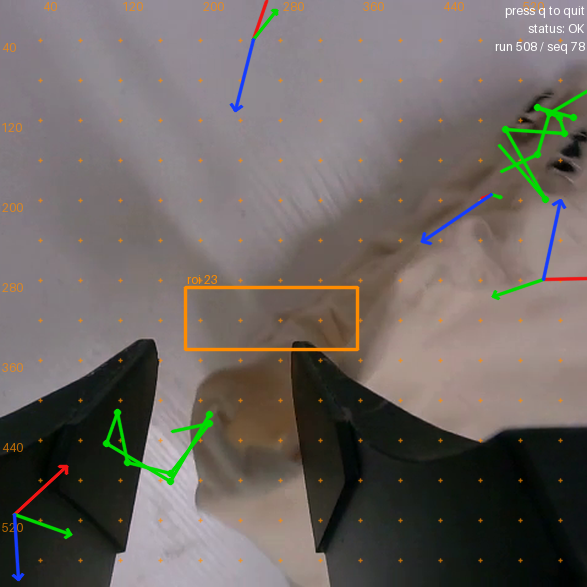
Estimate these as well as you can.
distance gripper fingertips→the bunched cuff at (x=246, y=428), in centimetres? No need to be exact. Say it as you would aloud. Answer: Three centimetres.
